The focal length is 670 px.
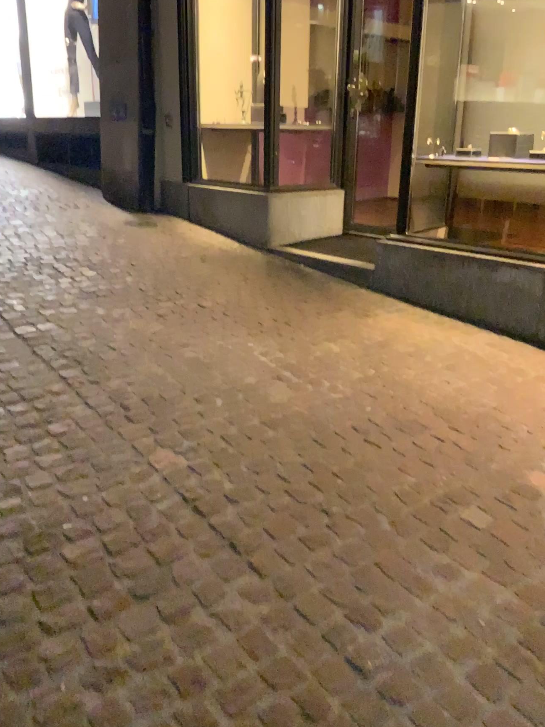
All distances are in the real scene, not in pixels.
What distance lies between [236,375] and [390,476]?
0.99 meters

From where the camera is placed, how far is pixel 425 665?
1.67 meters

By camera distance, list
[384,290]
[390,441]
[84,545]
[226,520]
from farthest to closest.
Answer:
[384,290]
[390,441]
[226,520]
[84,545]

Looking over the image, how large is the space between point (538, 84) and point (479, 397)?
7.99 feet

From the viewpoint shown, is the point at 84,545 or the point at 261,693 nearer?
the point at 261,693

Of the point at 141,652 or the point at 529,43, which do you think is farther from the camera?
the point at 529,43

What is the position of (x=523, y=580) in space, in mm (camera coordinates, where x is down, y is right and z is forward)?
(631, 731, 1971)

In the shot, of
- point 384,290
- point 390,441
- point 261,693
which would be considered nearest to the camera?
point 261,693

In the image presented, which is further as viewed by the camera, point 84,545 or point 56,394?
point 56,394

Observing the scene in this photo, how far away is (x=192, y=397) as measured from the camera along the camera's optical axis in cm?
290

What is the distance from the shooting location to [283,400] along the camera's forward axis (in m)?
2.93

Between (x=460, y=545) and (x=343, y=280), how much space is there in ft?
9.76

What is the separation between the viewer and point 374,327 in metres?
3.92

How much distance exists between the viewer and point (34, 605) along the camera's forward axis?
1736 millimetres

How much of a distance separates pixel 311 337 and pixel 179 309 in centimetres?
84

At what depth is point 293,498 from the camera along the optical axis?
227 cm

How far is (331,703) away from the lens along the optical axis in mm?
1547

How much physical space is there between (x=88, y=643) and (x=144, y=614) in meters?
0.16

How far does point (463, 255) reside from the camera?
4.12 m

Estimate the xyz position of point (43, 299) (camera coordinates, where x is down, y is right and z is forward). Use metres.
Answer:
(-0.37, -1.34, 3.93)

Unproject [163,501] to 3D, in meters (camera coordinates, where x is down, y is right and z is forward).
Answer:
(0.45, -0.36, 2.21)

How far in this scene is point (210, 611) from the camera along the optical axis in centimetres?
178

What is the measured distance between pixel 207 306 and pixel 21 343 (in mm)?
1177
